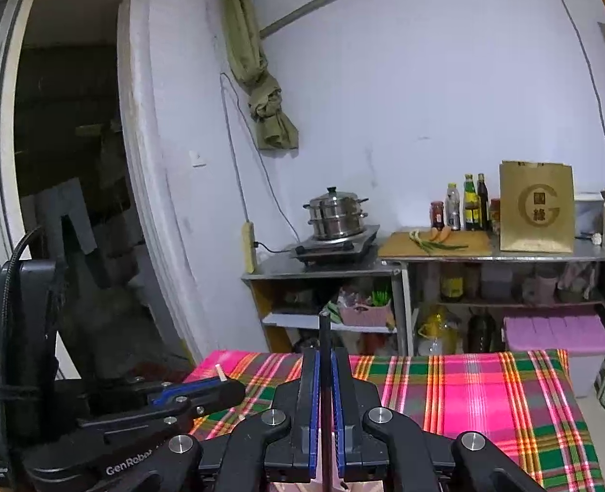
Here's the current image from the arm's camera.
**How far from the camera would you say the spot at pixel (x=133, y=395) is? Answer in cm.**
Roughly 15.1 cm from the viewpoint.

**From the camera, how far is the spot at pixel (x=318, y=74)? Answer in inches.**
About 55.7 in.

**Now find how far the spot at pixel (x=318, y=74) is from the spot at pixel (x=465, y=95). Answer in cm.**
Around 75.3 cm, point to point.

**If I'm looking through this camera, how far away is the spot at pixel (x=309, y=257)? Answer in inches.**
Depth: 48.7 in.

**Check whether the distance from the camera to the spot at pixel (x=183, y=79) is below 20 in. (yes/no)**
No.

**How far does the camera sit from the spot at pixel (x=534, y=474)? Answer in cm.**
Roughly 19.5 cm from the viewpoint.

